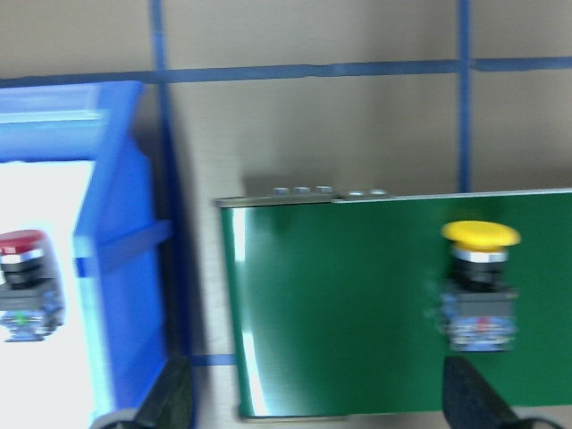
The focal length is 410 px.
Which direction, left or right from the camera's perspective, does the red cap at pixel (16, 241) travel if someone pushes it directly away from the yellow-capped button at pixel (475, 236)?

left

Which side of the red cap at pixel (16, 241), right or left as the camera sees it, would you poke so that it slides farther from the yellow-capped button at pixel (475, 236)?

right

